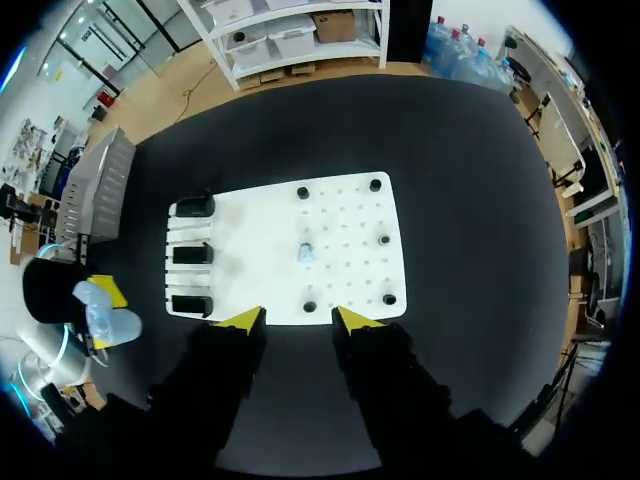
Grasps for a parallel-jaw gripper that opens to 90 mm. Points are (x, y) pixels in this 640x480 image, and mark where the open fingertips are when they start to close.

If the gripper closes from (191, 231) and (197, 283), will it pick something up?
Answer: Yes

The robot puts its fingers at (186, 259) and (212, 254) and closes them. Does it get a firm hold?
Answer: No

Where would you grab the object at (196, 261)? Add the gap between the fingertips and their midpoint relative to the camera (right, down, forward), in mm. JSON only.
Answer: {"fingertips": [[198, 239], [198, 274]], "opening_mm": 42, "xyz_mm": [-132, 29, 233]}

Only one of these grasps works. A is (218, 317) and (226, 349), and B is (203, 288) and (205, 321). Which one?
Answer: B

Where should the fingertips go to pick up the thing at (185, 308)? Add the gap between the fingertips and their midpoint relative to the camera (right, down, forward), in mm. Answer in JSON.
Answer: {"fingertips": [[196, 286], [197, 320]], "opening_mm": 42, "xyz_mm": [-133, 85, 221]}

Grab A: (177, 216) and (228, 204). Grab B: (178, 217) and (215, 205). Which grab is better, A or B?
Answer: A

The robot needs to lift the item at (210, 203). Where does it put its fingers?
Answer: [[198, 227], [202, 192]]

